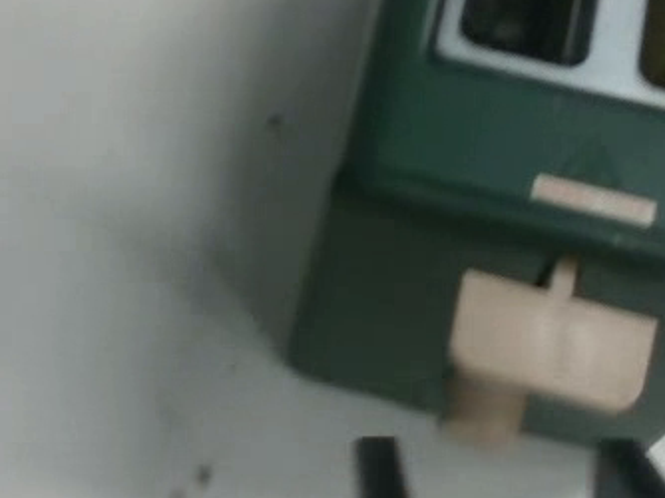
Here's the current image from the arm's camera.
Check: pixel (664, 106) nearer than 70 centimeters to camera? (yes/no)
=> yes
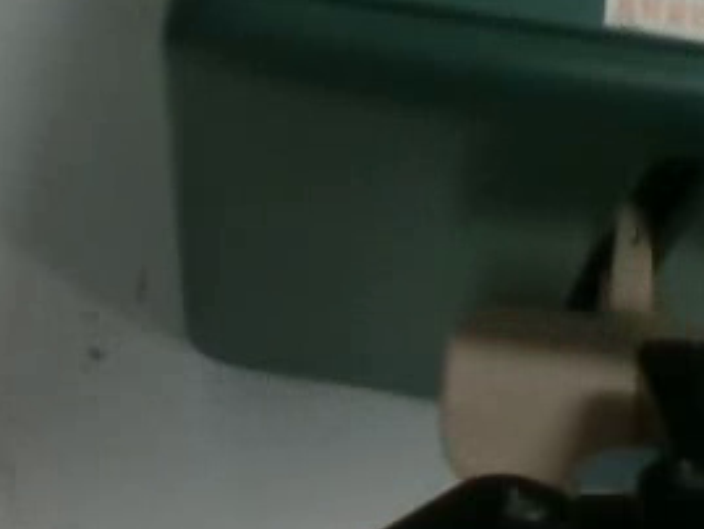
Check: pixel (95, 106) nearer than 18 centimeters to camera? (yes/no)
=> no
